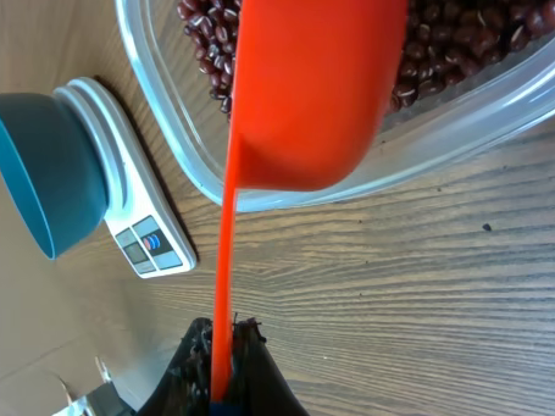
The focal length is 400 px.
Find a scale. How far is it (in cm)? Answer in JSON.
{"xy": [142, 221], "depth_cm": 38.7}
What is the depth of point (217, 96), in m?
0.175
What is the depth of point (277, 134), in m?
0.089
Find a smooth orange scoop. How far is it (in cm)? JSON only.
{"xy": [321, 31], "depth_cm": 8.3}
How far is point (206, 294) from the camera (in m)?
0.386
